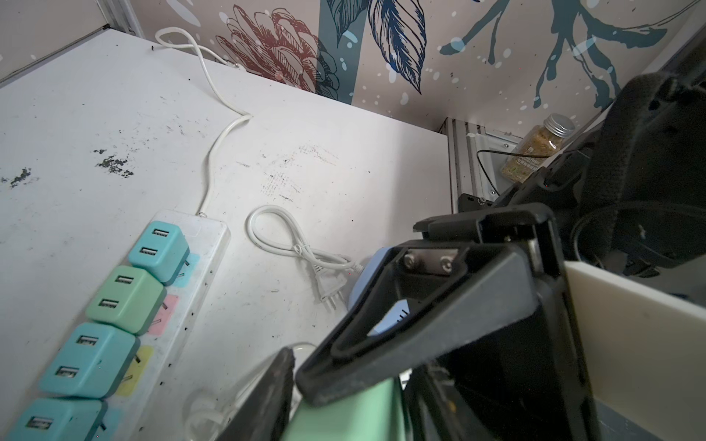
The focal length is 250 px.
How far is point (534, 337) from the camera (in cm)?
8.9
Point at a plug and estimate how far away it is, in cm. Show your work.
Pixel: (160, 250)
Opposite edges: (140, 237), (183, 262)
Size in pixels = sqrt((183 - 140)^2 + (262 - 237)^2) = 50 px
Physical size ≈ 4.3 cm
Depth = focal length * physical size / size in pixels = 250 * 4.3 / 50 = 21.5 cm
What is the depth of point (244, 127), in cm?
41.8
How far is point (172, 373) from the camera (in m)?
0.232
